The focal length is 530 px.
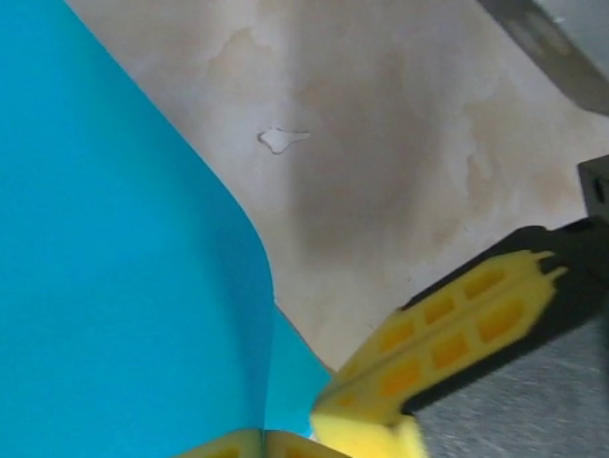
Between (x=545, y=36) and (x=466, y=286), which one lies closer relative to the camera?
(x=545, y=36)

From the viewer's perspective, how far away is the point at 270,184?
0.145 meters

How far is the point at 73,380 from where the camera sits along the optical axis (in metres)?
0.113

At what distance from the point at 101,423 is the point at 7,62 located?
8.4 cm

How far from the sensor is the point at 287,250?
14.6cm

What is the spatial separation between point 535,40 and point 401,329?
0.068 meters

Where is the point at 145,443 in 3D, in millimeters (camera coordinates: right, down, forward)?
(-38, 51, 120)

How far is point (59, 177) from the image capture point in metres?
0.115

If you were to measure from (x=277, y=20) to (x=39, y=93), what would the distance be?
0.224 feet

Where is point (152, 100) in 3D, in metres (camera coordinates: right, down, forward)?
(-0.038, -0.032, 0.129)

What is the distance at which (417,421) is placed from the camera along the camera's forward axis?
0.093 metres

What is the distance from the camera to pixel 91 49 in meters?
0.123

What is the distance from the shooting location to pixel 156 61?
0.430ft

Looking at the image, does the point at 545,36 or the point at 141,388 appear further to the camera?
the point at 141,388

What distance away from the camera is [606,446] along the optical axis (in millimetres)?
87

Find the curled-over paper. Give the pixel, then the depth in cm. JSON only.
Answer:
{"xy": [40, 276], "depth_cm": 11.1}

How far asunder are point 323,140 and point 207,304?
59 millimetres

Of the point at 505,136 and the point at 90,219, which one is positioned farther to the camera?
the point at 505,136
